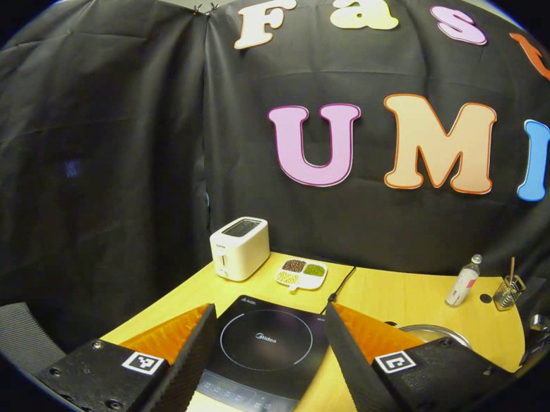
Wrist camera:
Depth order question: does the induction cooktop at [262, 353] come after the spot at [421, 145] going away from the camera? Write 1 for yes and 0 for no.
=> 0
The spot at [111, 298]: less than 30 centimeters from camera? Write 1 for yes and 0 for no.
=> 0
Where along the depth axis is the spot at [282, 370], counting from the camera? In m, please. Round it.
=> approx. 0.30 meters
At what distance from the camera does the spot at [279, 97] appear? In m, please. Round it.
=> approx. 0.62 meters
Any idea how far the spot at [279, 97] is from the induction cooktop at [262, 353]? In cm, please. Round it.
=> approx. 74 centimeters
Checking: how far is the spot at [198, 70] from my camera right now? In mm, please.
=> approx. 696 millimeters
